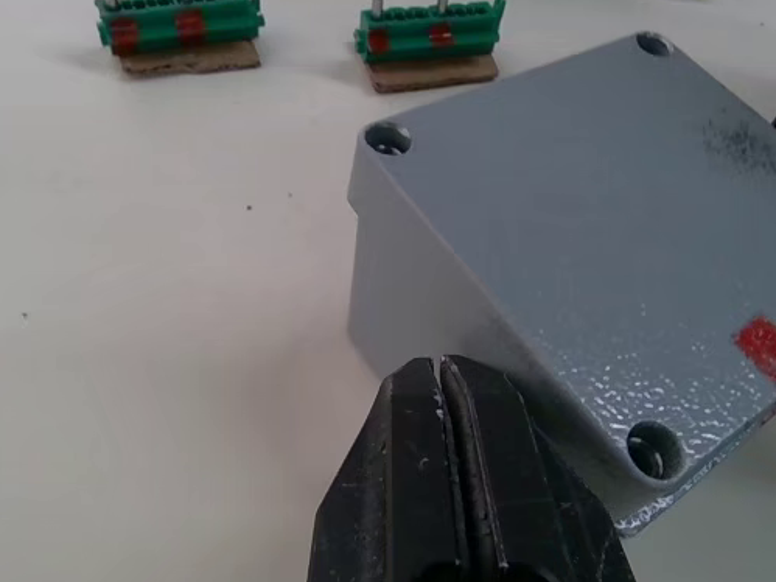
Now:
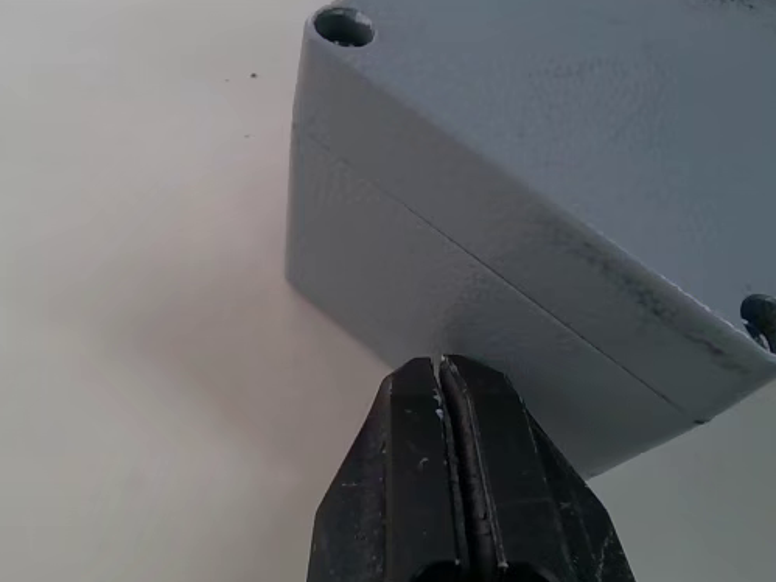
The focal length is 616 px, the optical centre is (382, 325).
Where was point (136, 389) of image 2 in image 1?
[210, 526]
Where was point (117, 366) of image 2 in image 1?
[189, 506]
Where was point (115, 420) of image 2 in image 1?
[197, 558]
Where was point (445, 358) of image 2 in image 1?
on the gripper
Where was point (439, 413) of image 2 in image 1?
on the gripper
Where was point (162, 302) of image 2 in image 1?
[219, 437]
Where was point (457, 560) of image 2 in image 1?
on the gripper
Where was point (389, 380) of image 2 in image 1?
on the gripper
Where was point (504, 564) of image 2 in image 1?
on the gripper
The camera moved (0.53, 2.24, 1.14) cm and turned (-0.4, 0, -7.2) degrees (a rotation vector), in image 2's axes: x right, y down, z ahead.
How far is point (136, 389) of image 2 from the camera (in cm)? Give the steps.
In image 1: (210, 526)
Lens distortion: small
Corrected for the turn = (210, 526) rotated by (0.4, 0, 7.2) degrees = (187, 498)
Shift in y = 498 − 389 = 109 px
Pixels from centre = 498 − 325 = 173 px
Depth = (focal length × move down − pixels from centre × move ahead) ÷ shift = (616 × 2.24 − 173 × 1.14) ÷ 109 = (1379.84 − 197.22) ÷ 109 = 1182.62 ÷ 109 = 10.8 cm
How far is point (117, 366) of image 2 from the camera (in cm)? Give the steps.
In image 1: (189, 506)
Lens distortion: small
Corrected for the turn = (189, 506) rotated by (0.4, 0, 7.2) degrees = (169, 476)
Shift in y = 476 − 366 = 110 px
Pixels from centre = 476 − 325 = 151 px
Depth = (focal length × move down − pixels from centre × move ahead) ÷ shift = (616 × 2.24 − 151 × 1.14) ÷ 110 = (1379.84 − 172.14) ÷ 110 = 1207.7 ÷ 110 = 11.0 cm
